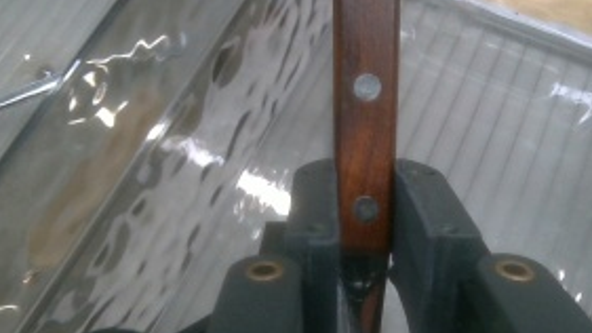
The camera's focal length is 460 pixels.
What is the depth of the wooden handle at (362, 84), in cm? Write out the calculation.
True size ≈ 1.2 cm
Opposite edges: (333, 84), (397, 84)
Size in pixels = 397 − 333 = 64 px
Depth = focal length × true size / size in pixels = 460 × 1.2 / 64 = 8.6 cm
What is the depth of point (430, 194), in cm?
8.0
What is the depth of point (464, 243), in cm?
6.9
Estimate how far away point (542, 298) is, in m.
0.06
